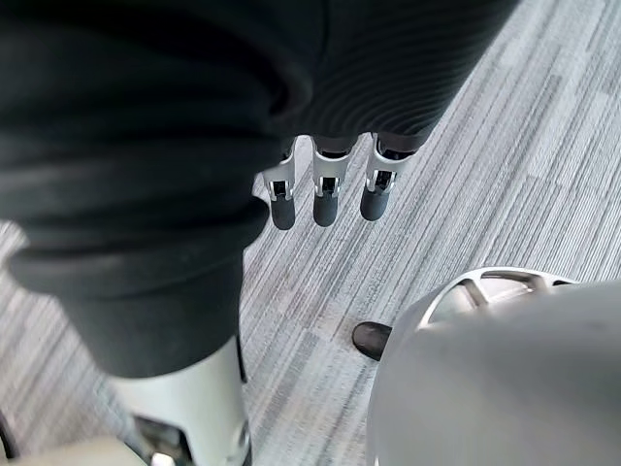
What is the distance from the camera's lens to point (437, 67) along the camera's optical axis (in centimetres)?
6.5

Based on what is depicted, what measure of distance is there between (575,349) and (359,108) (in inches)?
4.96

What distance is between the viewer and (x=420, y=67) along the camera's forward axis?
0.06 m

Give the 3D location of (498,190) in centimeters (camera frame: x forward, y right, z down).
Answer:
(55.1, 36.7, -10.3)

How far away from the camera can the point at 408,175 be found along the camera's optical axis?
0.60 m

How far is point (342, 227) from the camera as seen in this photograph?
0.62m

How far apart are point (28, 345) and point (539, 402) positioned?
42.75 inches

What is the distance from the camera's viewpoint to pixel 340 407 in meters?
0.54

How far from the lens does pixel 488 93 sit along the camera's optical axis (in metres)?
0.60

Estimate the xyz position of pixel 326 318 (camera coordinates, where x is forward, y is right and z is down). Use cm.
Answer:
(57.9, 4.7, 14.6)

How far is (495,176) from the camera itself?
0.56 meters

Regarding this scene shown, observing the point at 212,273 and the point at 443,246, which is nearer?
the point at 212,273

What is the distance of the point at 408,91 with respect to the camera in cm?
7.1

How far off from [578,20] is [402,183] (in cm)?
49.9

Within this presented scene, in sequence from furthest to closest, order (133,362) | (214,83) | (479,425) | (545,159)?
(545,159)
(479,425)
(133,362)
(214,83)

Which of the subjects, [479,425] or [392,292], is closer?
[479,425]

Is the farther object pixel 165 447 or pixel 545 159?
pixel 545 159

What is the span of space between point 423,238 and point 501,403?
479 mm

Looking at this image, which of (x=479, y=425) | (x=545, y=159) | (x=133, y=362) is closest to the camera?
(x=133, y=362)

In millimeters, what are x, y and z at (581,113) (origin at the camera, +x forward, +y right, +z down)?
(542, 525, -249)

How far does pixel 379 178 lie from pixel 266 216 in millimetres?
103

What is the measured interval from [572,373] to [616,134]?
2.202 ft

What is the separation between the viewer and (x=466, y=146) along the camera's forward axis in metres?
0.59
